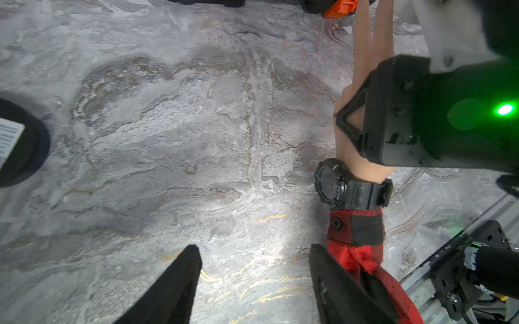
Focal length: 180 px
Are the gripper and the watch seen at (x=345, y=192) aligned to within 2 in? Reply YES or NO. -> NO
How far to go forward till I'm level with the watch seen at (x=345, y=192)? -> around 3.7 in
